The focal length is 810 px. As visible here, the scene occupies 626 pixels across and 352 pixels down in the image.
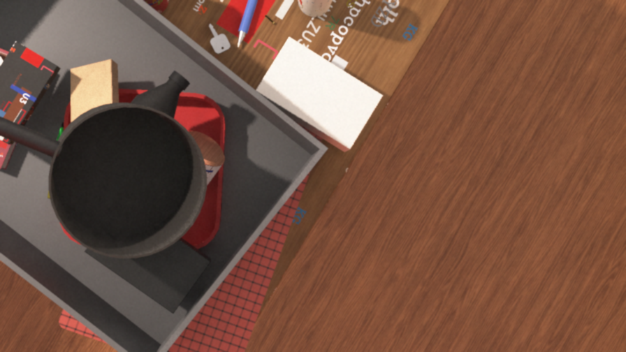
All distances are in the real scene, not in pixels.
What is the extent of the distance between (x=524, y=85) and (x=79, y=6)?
1154 mm

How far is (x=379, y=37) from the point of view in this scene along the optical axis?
4.328ft

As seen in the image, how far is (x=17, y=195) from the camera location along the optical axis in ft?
4.16

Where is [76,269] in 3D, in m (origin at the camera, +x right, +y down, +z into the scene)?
(-0.372, 0.147, 1.271)

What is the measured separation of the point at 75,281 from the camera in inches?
49.35

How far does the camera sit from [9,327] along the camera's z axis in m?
1.90

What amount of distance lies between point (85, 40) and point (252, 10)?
0.27m

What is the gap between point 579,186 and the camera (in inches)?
79.15

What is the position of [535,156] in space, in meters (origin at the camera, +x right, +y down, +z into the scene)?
(0.552, -0.048, 2.004)

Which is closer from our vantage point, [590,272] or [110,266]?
[110,266]

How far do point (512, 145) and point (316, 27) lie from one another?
33.86 inches

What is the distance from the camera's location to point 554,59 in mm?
2014

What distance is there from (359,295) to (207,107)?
0.83 m

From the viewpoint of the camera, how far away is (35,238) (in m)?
1.27

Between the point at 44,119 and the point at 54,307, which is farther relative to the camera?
the point at 54,307

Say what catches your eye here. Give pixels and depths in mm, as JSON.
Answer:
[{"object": "key", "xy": [219, 41], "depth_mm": 1296}, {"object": "pot", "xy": [121, 178], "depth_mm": 1144}, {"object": "box", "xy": [23, 84], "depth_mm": 1174}]

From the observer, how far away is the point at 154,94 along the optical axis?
3.819ft

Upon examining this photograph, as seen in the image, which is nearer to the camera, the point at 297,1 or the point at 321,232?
the point at 297,1
